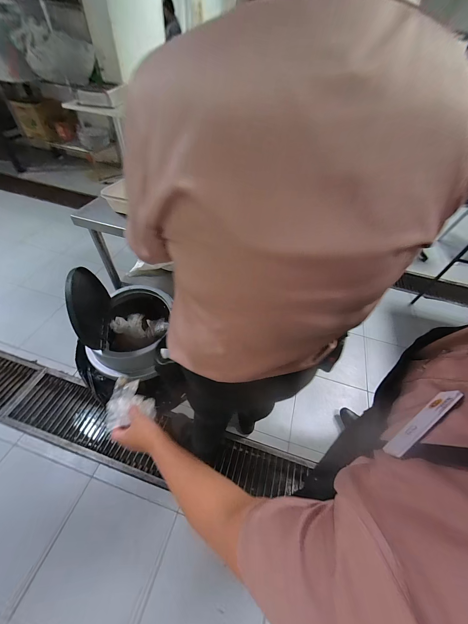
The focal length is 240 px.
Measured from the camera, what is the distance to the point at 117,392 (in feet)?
1.781

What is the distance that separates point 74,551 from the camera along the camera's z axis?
3.169 ft

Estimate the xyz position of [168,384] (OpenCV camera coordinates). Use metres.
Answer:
(-0.264, 0.292, 0.962)

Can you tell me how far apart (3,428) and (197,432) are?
3.082ft

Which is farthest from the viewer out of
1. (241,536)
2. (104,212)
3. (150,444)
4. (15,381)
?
(15,381)

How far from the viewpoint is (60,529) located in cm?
97.5

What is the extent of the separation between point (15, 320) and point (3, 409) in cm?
65.3

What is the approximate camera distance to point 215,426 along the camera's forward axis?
1.207 metres

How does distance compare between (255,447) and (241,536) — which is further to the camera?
(255,447)

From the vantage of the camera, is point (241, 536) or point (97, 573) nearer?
point (241, 536)

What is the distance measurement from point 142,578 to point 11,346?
4.667 ft

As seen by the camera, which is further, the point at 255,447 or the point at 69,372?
the point at 69,372

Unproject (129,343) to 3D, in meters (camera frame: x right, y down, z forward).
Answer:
(-0.445, 0.132, 1.011)

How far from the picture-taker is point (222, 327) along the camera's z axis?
32.1cm

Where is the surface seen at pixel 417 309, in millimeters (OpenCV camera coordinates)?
(1505, -24, 1945)

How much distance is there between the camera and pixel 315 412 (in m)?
1.321

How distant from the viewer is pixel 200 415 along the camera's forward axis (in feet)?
3.984

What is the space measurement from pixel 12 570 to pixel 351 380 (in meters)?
1.780

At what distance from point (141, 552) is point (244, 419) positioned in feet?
2.353

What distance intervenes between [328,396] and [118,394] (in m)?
1.243

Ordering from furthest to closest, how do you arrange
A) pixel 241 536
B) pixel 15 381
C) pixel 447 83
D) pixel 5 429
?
pixel 15 381, pixel 5 429, pixel 241 536, pixel 447 83

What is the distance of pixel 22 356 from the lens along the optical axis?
1428 mm

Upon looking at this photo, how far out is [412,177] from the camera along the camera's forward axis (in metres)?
0.210
